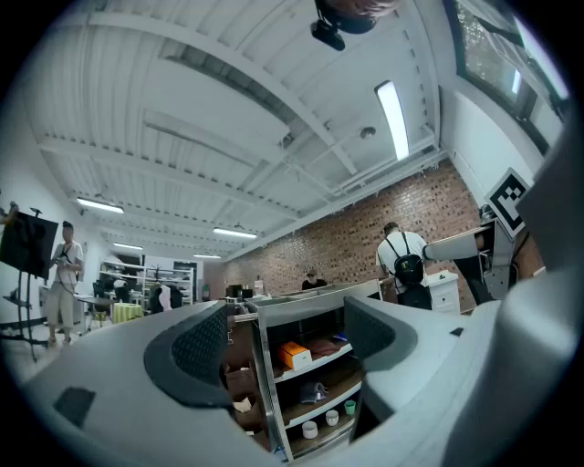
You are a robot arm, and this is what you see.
Quick one: the box seen at (x=295, y=354) or pixel (x=341, y=326), which is farther out from the camera?

pixel (x=341, y=326)

What's the straight distance from pixel (x=223, y=221) over to the box seen at (x=295, y=354)? Roughly is fine.

3.7 m

Say the depth of pixel (x=223, y=221). Roughly is fine.

3.6 m

Say the depth of pixel (x=223, y=202). Roughly is fine.

2.8 m

